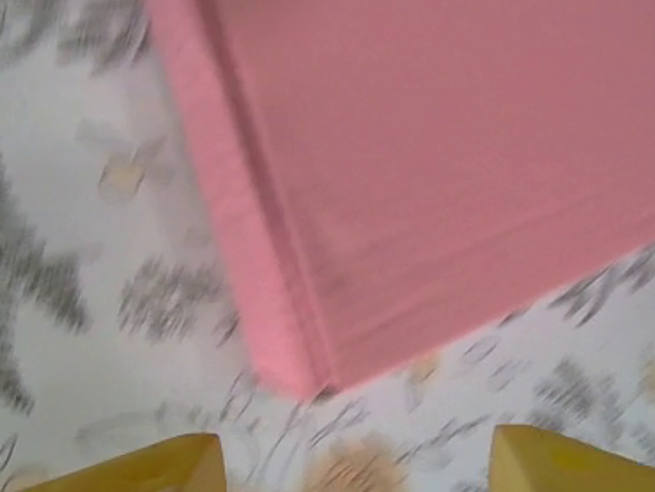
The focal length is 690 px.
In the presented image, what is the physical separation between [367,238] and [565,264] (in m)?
0.060

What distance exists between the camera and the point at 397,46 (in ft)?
0.496

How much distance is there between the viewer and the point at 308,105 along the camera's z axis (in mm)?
142

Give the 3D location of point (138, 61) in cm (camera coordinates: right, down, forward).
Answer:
(-4.3, -4.2, 15.6)

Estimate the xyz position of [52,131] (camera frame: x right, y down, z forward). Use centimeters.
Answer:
(-5.9, -2.4, 14.7)

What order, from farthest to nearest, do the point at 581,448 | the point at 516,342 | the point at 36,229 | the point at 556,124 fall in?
the point at 516,342
the point at 556,124
the point at 36,229
the point at 581,448

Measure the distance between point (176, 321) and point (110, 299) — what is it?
0.015m

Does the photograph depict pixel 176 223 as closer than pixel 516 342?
Yes

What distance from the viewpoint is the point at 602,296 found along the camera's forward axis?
8.81 inches

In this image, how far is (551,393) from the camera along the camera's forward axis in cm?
21.1

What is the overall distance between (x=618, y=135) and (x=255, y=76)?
0.106m

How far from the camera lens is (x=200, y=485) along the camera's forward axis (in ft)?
0.276

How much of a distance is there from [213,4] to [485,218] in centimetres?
7.8

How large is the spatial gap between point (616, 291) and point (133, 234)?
15.8 centimetres

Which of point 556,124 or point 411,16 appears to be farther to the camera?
point 556,124

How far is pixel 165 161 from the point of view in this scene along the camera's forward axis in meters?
0.158

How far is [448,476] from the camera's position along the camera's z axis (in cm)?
19.1

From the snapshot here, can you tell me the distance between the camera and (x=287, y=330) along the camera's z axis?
0.140 metres

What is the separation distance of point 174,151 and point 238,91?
0.031m

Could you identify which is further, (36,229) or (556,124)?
(556,124)

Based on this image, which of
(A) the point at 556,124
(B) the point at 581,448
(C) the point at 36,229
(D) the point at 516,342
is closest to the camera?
(B) the point at 581,448

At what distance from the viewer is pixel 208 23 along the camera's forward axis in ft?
0.434

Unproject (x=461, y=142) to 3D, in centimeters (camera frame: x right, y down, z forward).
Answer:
(3.1, -2.4, 15.9)
